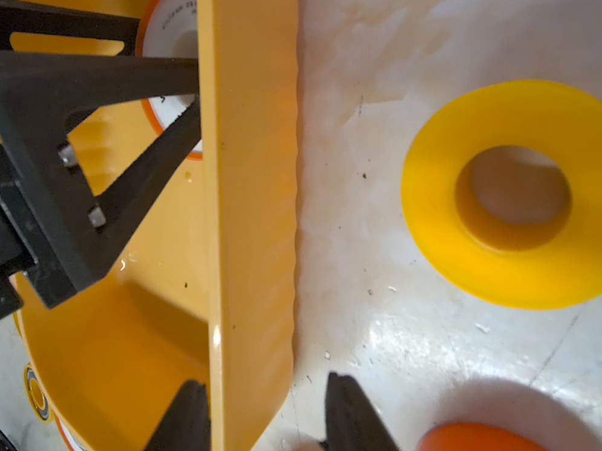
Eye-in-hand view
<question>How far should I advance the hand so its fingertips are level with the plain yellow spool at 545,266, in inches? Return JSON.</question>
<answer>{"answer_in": 0.9}</answer>
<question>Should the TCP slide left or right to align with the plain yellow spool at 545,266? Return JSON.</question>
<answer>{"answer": "right"}</answer>
